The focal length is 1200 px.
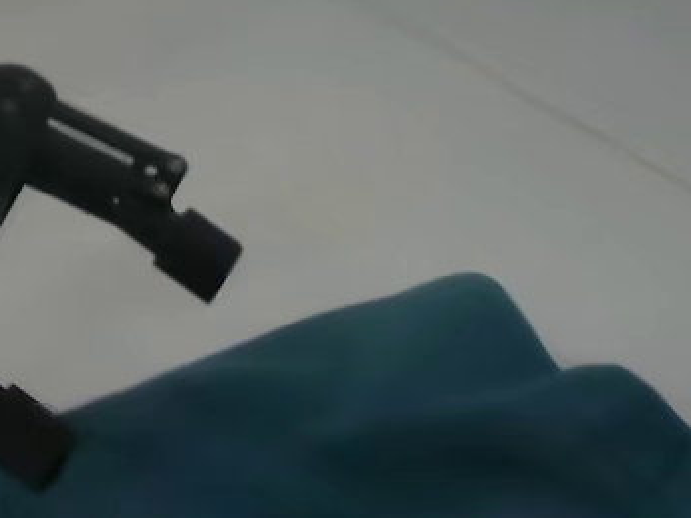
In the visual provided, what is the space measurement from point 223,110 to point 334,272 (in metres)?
0.157

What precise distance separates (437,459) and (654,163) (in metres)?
0.225

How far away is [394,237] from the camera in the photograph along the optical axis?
1.628ft

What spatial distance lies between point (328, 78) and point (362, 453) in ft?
0.989

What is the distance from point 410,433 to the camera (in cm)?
36.3

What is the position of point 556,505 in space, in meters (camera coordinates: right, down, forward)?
(0.061, 0.071, 0.354)

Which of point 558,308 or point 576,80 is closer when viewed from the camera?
point 558,308

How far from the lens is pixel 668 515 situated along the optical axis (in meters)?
0.353

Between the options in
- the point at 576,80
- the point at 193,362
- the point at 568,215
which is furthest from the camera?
the point at 576,80

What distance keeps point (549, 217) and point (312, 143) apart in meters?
0.123

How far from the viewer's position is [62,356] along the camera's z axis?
0.440 metres

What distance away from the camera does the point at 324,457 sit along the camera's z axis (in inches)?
14.21

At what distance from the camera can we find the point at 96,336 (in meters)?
0.448

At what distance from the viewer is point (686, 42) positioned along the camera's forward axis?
2.058ft

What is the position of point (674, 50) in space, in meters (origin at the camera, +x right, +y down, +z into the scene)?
(0.164, -0.105, 0.619)

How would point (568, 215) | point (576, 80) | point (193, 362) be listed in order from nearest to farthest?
point (193, 362), point (568, 215), point (576, 80)

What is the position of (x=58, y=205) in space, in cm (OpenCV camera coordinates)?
(-12.8, -2.4, 53.1)

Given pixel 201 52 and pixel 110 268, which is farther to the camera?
pixel 201 52

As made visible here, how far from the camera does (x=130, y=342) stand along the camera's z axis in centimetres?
44.3

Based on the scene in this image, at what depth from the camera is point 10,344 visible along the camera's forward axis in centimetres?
44.9

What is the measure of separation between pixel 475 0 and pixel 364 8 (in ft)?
0.206

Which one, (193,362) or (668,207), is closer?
(193,362)

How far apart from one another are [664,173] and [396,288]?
140 mm
